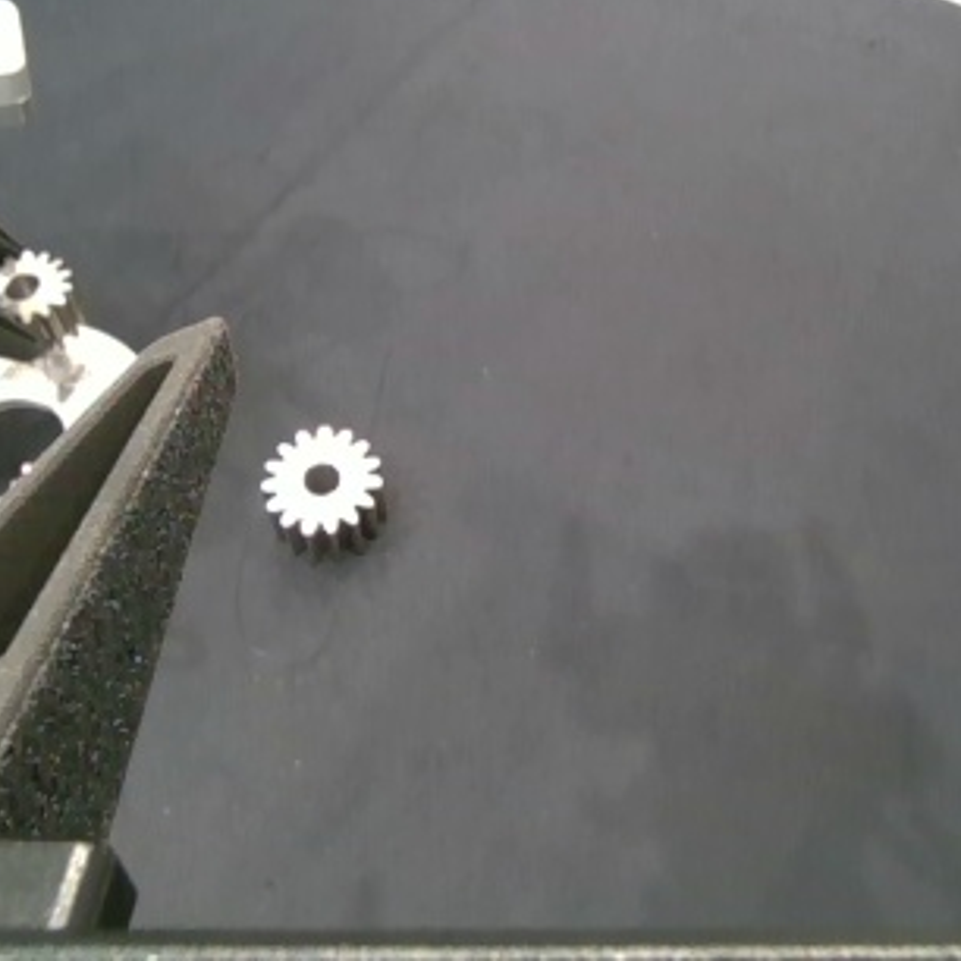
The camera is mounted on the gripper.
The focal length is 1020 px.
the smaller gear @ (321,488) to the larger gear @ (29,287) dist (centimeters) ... 15
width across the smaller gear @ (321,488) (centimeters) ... 5
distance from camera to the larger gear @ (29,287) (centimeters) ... 44
